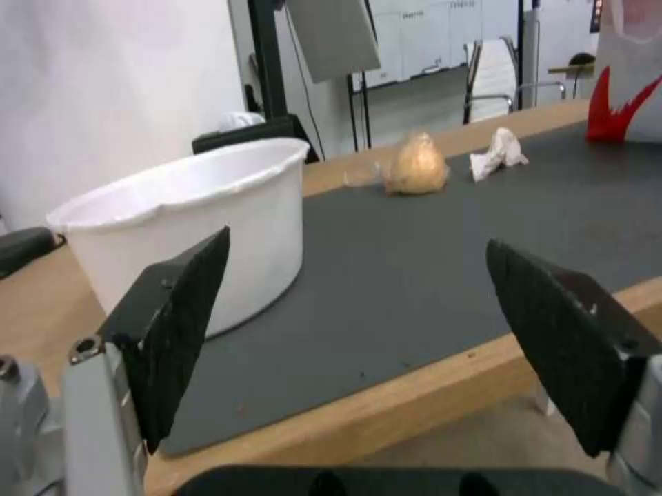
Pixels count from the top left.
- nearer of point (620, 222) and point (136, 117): point (620, 222)
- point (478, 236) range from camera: 341 mm
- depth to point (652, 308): 228 mm
